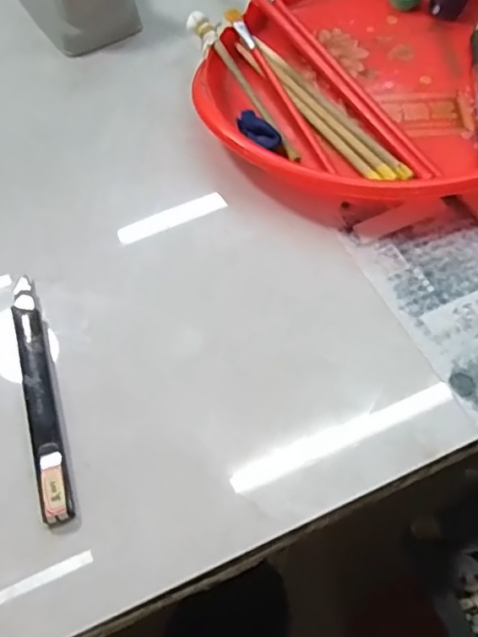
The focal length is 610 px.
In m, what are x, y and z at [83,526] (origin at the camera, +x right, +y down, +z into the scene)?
(-0.073, 0.098, 0.288)

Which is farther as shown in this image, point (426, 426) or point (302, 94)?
point (302, 94)

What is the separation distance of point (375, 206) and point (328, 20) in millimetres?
179

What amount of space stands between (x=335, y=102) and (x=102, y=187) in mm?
169

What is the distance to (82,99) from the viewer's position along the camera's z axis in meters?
0.441

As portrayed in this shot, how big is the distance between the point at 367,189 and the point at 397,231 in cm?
3.1

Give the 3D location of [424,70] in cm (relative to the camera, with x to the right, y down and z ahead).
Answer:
(12.9, -17.3, 42.6)

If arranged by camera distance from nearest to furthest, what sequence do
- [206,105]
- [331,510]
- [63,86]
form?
[331,510]
[206,105]
[63,86]

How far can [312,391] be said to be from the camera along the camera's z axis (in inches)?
12.60

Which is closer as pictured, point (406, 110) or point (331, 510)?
point (331, 510)

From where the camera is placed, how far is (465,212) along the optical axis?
37.1cm

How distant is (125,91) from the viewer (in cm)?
44.3

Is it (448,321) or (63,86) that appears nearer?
(448,321)

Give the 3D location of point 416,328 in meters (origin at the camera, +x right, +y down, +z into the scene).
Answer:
(0.094, 0.005, 0.334)

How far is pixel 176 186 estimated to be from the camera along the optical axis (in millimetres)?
392

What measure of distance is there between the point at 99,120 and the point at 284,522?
0.300 m

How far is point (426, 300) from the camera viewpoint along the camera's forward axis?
343 mm

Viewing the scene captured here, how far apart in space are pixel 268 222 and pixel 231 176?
4.4cm

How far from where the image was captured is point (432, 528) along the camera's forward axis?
1.492ft

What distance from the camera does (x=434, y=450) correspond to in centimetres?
29.9

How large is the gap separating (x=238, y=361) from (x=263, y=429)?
3.9 centimetres

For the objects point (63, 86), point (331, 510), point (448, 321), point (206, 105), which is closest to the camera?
point (331, 510)

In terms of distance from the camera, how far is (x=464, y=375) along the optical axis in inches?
12.61
